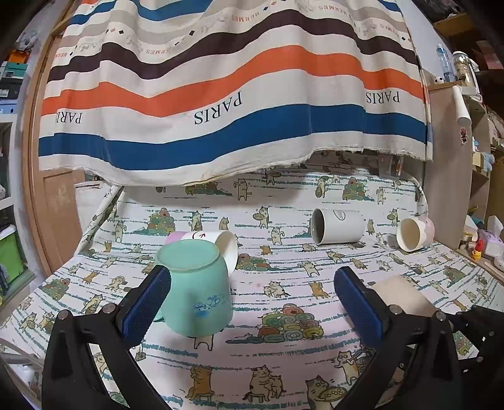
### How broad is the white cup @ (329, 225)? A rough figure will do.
about 7 centimetres

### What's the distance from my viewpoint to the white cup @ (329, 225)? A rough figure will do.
about 38 centimetres

